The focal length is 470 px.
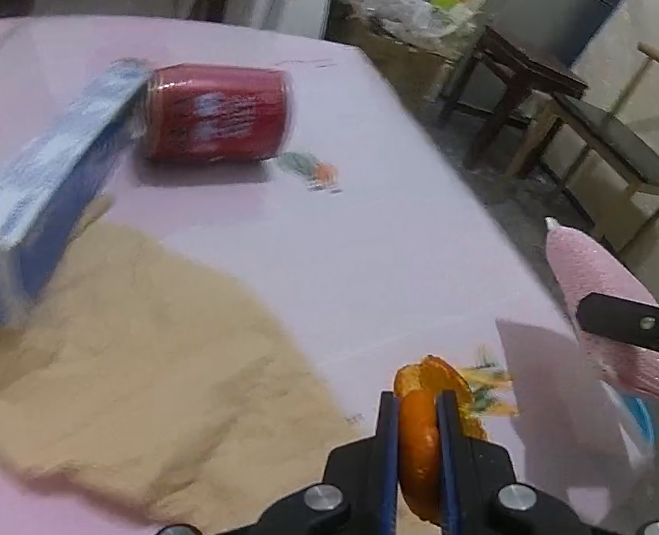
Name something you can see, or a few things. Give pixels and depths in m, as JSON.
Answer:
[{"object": "blue carton", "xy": [35, 209], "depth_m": 0.174}]

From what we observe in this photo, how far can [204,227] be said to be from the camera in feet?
0.914

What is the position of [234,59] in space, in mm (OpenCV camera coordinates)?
(-111, -227, 475)

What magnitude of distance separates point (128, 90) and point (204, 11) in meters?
1.439

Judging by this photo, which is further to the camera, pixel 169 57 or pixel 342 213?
pixel 169 57

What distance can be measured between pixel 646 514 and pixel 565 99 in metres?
1.129

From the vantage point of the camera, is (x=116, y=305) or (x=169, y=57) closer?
(x=116, y=305)

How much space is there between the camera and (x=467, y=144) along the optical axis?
1655 millimetres

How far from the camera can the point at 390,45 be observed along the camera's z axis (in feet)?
4.751

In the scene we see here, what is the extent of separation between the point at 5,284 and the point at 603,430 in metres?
0.339

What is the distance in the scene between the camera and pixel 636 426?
261mm

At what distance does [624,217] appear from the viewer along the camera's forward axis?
1.426 metres

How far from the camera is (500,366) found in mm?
268

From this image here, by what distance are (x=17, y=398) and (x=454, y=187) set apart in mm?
372

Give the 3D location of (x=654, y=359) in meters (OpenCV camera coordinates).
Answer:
(0.140, 0.039, 0.166)

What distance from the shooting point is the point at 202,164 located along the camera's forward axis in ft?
1.059

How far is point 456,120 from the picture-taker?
177.9cm

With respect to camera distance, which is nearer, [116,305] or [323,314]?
[116,305]
